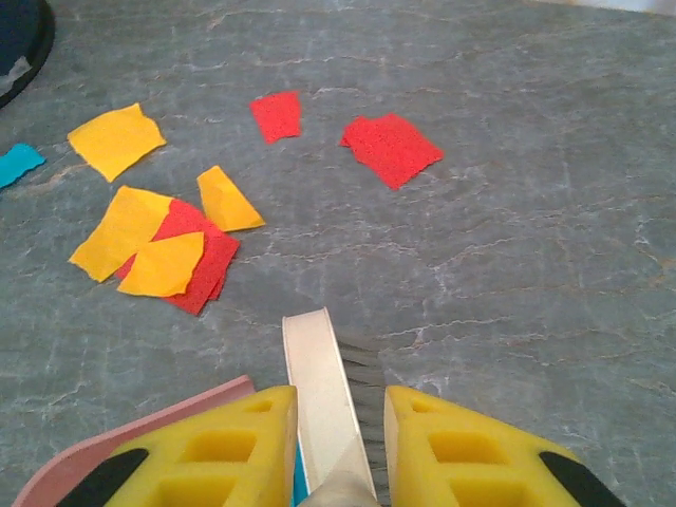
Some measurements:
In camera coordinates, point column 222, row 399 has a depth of 24 cm.
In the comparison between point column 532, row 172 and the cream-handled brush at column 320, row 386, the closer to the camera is the cream-handled brush at column 320, row 386.
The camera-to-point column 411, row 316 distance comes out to 26 cm.
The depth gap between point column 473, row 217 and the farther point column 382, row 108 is 5 cm.
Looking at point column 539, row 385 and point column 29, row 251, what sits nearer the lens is point column 539, row 385.
